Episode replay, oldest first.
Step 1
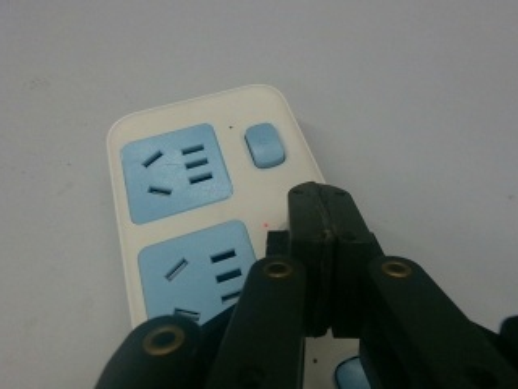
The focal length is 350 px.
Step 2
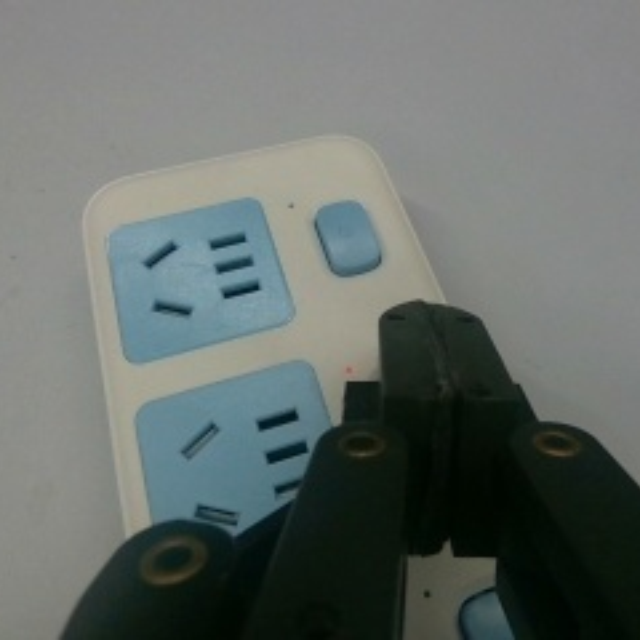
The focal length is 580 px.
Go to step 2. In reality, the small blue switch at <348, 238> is 1.2 centimeters wide.
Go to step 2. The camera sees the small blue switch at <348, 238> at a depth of 12.7 centimeters.
